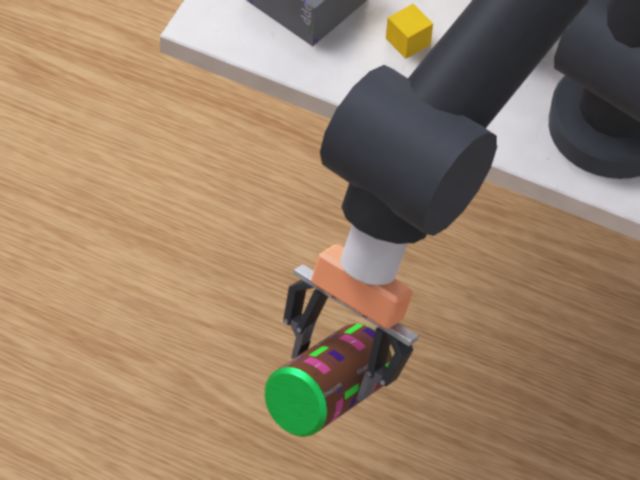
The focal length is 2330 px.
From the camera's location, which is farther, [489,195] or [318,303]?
[489,195]

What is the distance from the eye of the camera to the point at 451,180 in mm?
1936

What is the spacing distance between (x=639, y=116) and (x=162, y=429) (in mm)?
961

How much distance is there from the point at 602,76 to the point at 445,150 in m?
0.404

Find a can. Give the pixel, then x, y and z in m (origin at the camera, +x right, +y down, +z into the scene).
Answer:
(321, 381), at (0.001, 0.124, 2.048)

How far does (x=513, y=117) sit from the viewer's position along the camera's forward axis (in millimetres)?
2404

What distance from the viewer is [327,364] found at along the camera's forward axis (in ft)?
6.782

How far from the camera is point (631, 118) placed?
2325 mm

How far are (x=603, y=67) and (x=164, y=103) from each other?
1158mm

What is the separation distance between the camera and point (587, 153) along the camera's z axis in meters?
2.341

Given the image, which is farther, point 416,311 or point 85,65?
point 85,65

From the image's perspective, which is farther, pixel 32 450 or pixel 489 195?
pixel 489 195

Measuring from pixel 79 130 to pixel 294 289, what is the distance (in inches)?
49.29

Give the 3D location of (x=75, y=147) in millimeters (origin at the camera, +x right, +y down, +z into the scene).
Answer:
(-342, -129, 3261)

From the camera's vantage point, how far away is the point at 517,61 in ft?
6.457

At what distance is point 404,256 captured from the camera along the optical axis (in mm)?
3175

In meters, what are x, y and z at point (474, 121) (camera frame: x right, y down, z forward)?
(0.130, -0.100, 1.960)

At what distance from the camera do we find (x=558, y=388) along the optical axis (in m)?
3.062
